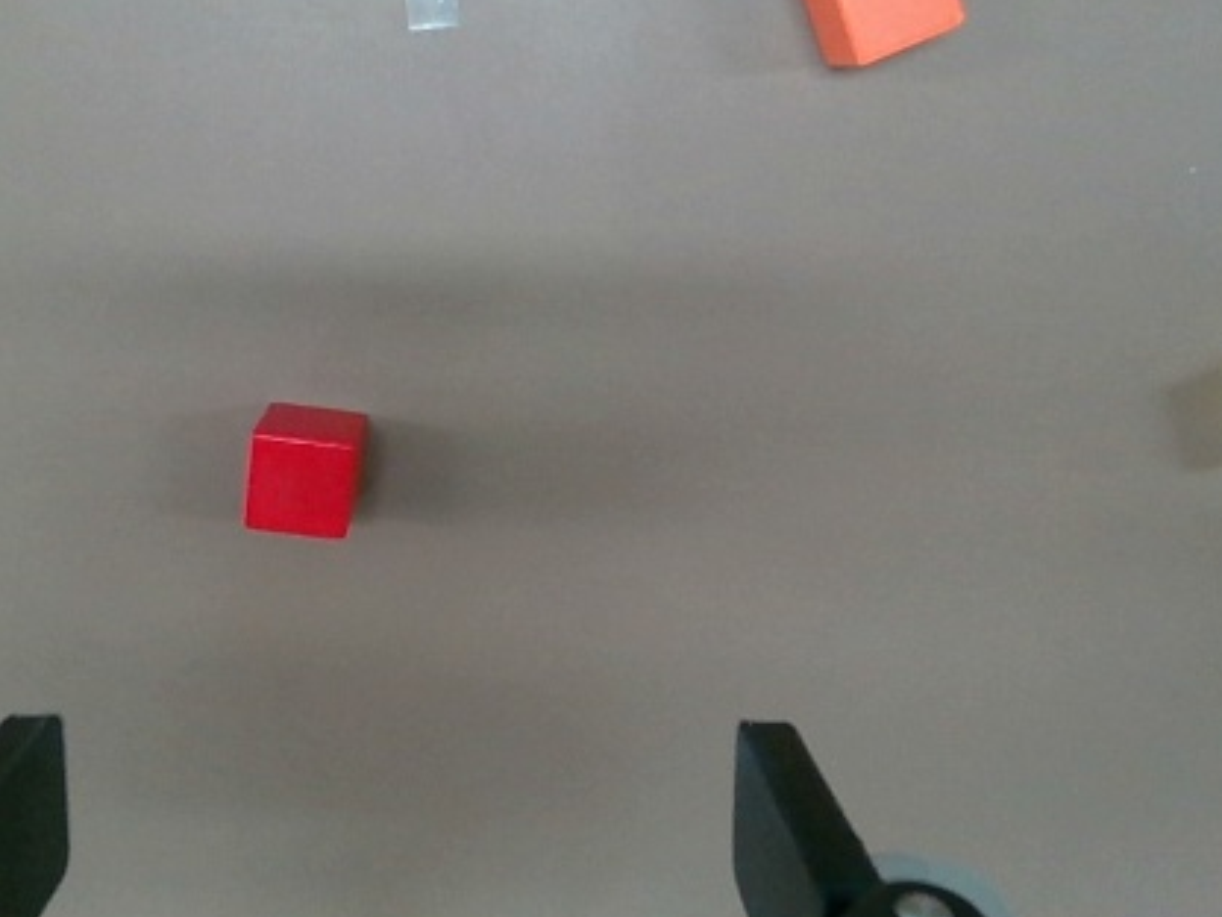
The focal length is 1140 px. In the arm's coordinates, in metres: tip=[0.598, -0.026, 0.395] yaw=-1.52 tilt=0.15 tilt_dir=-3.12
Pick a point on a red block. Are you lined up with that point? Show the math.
Red block: at (306, 448)
Spot straight below the gripper: (458, 251)
Gap right in the picture ≈ -0.070 m
Gap up in the picture ≈ -0.083 m
Picture right, in the arm's axes = (cos(yaw), sin(yaw)) = (cos(-1.52), sin(-1.52)) = (0.051, -0.999)
Picture up, in the arm's axes = (-sin(yaw), cos(yaw)) = (0.999, 0.051)
Move = gap right × picture right + gap up × picture up = -0.070 × (0.051, -0.999) + (-0.083) × (0.999, 0.051) = (-0.086, 0.066) m
New position = tip + move = (0.598, -0.026) + (-0.086, 0.066) = (0.512, 0.040) m
Distance to move = √((-0.086)² + 0.066²) = 0.108 m
Lined up (within 0.02 m)? 0.108 ≥ 0.02, so no
